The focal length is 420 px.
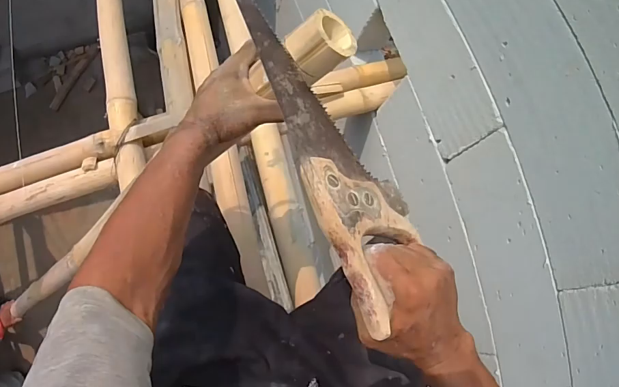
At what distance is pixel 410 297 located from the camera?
309mm

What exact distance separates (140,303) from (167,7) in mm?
745

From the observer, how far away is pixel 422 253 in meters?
0.35

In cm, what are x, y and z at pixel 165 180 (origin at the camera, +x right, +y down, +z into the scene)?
(-12.9, -1.2, 36.4)

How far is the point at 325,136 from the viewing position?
0.38m

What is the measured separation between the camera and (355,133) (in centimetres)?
110.2

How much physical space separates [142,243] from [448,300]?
0.26 metres

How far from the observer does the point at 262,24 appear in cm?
38.4

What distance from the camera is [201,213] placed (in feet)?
1.77

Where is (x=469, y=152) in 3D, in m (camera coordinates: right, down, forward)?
(0.285, -0.073, 0.710)

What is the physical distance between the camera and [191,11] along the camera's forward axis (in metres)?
0.86

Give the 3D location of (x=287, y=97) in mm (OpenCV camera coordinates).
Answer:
(-19, -86, 372)

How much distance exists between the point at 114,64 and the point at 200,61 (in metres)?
0.18

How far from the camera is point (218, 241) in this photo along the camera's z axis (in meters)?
0.54

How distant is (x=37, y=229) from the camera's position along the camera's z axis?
2.22 metres
